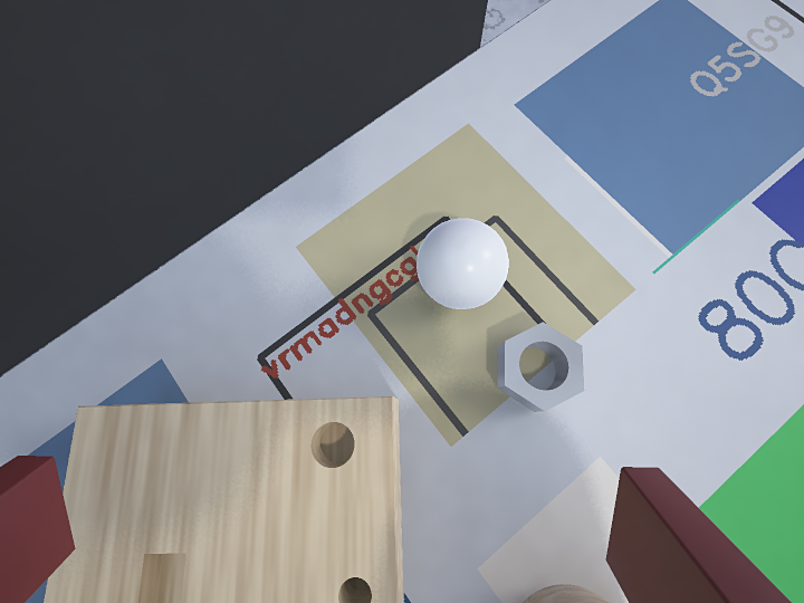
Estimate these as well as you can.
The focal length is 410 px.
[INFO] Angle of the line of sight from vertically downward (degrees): 16 deg
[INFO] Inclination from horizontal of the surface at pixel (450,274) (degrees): 37 deg
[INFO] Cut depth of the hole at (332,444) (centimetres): 1.4 centimeters
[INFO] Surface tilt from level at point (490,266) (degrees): 37 deg
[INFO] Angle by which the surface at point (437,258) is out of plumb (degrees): 52 deg
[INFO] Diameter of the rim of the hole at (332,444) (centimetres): 1.5 centimeters
